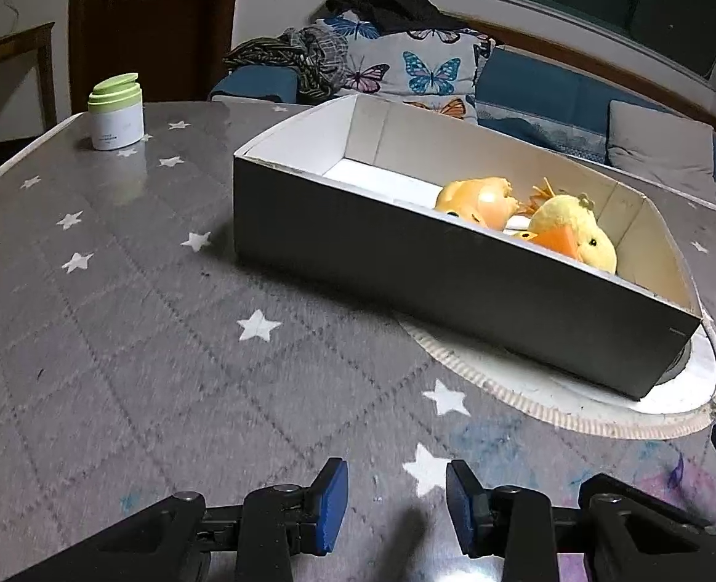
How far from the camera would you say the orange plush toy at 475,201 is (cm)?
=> 29.3 centimeters.
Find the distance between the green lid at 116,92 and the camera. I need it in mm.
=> 403 millimeters.
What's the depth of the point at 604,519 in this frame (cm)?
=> 7.5 centimeters.
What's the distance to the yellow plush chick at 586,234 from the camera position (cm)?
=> 29.3 centimeters.
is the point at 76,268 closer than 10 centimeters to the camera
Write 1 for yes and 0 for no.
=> 0
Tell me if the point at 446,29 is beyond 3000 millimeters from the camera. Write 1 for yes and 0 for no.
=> 0
